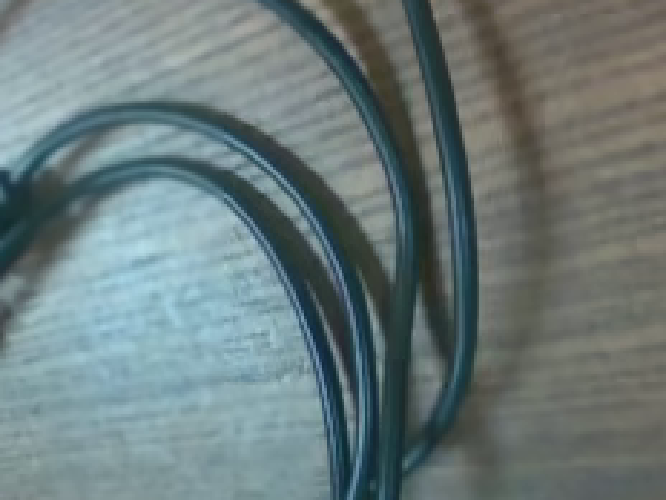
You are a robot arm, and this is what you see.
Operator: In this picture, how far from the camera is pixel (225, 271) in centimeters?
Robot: 15.7 centimeters
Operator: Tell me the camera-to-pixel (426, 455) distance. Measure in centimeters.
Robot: 14.2 centimeters
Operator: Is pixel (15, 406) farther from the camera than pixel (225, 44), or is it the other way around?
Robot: Pixel (15, 406)
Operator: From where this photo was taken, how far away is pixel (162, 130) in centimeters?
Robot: 16.1 centimeters
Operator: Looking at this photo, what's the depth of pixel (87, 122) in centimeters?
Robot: 16.4 centimeters
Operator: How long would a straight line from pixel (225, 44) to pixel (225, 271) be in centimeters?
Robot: 3.7 centimeters
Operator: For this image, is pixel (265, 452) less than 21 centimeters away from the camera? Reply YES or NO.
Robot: YES
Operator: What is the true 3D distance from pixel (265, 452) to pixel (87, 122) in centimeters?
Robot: 6.6 centimeters
